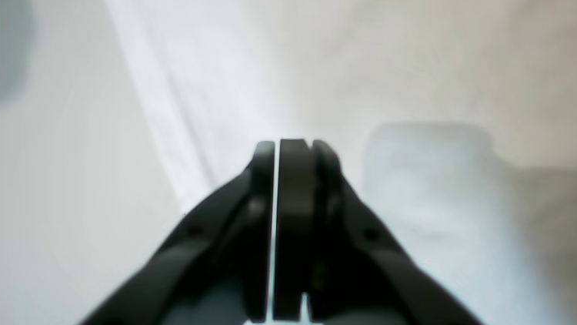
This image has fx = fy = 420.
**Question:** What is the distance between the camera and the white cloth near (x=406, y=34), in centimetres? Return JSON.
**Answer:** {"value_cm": 16.1}

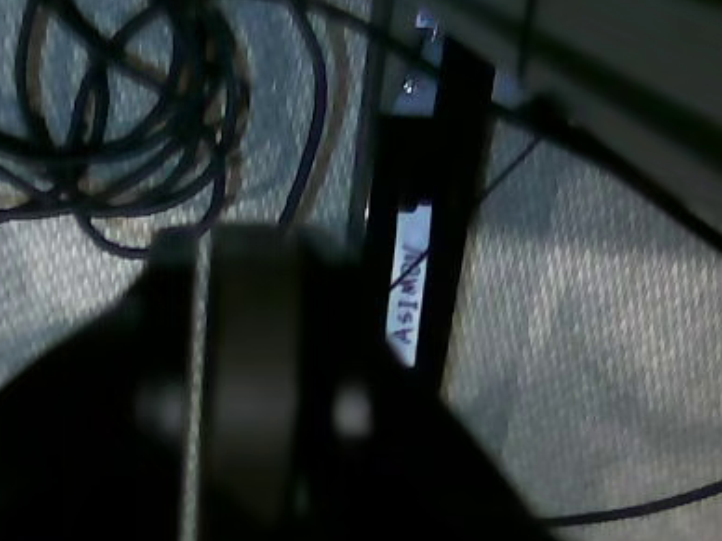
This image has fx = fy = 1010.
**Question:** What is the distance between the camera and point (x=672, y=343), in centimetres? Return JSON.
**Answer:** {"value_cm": 95.5}

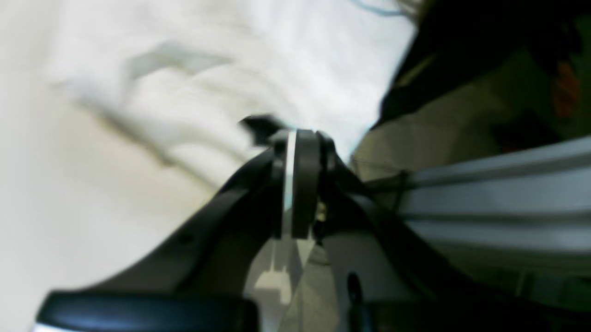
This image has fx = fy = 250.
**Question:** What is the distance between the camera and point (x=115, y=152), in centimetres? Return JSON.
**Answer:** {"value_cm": 18.5}

